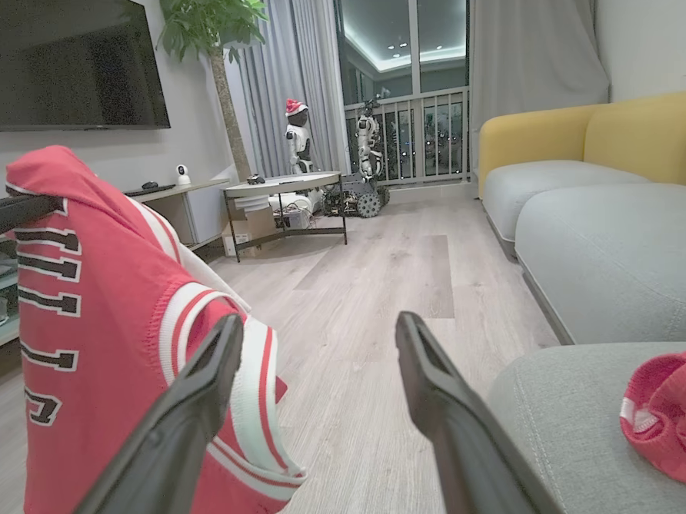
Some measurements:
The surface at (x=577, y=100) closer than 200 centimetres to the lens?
no

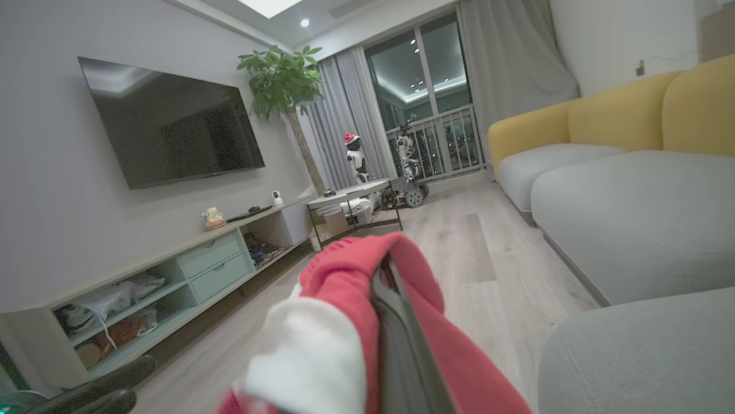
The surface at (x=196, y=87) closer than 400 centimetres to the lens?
yes

